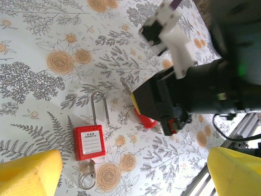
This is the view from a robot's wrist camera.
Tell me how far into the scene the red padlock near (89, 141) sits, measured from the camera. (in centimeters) 22.2 cm
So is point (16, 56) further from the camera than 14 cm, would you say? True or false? True
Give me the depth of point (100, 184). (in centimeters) 23.3 cm
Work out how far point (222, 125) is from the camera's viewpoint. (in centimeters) 47.1 cm
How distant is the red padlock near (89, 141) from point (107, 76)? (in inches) 5.0 in
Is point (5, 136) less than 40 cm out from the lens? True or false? True
